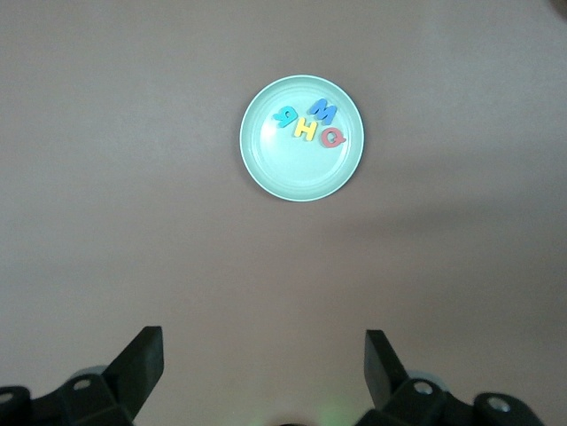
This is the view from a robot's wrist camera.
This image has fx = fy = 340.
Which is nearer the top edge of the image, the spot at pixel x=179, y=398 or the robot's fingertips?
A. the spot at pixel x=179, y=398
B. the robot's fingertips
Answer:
B
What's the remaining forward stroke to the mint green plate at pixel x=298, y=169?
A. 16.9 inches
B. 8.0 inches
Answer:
A
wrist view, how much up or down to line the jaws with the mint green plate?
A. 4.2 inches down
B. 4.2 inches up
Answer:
B
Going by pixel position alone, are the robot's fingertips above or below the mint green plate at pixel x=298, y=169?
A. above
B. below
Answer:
B
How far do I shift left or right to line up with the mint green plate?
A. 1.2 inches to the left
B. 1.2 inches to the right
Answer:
B
